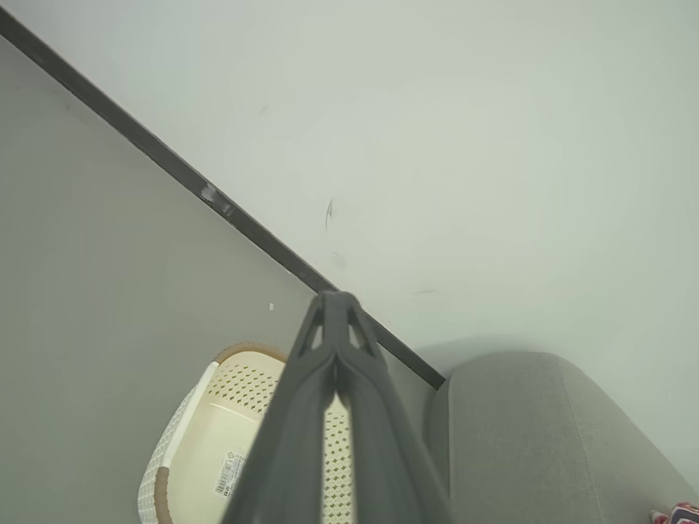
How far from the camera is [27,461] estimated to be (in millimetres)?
354

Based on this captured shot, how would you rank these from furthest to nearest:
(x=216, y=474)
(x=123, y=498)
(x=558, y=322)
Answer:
(x=558, y=322) > (x=216, y=474) > (x=123, y=498)

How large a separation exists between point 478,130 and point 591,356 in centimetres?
54.8

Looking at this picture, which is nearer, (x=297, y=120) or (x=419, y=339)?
(x=297, y=120)

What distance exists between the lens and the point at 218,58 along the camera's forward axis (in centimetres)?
54.1

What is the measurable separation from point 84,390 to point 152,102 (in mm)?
485

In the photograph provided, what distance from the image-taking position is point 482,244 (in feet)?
2.104

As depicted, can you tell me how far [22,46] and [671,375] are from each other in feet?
4.637

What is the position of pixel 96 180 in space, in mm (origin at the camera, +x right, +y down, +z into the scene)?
(-422, -136, 568)

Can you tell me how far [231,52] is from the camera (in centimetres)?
53.2

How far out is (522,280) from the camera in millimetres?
668

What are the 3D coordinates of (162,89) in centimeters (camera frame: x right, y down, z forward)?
(-32.5, -30.0, 59.3)

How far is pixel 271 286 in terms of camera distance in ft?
2.351

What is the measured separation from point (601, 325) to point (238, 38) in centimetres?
82.1

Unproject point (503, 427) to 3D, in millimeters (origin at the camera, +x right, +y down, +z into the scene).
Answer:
(264, 284, 615)

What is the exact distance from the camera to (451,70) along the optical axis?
48.4cm

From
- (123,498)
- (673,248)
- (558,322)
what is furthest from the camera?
(558,322)

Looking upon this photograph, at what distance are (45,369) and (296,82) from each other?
51.4 cm

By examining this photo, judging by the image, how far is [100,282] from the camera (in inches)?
19.52

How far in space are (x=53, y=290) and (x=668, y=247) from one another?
90.9 centimetres

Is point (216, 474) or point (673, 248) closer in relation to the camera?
point (216, 474)

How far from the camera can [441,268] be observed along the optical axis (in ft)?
2.276
